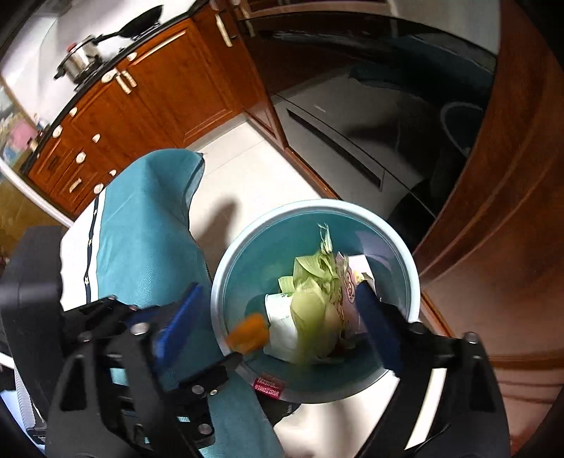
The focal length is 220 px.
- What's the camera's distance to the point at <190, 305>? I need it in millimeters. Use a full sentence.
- The camera sees the point at <190, 305> at a depth of 95mm.
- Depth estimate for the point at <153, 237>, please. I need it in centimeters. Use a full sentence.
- The point at <153, 237> is at a depth of 26.6cm.
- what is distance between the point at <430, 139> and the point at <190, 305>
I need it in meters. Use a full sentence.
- Measured point to point, the point at <430, 139> and the point at <190, 305> are 0.275m apart.
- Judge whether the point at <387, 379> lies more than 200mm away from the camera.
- yes
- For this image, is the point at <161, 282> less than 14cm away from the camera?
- no
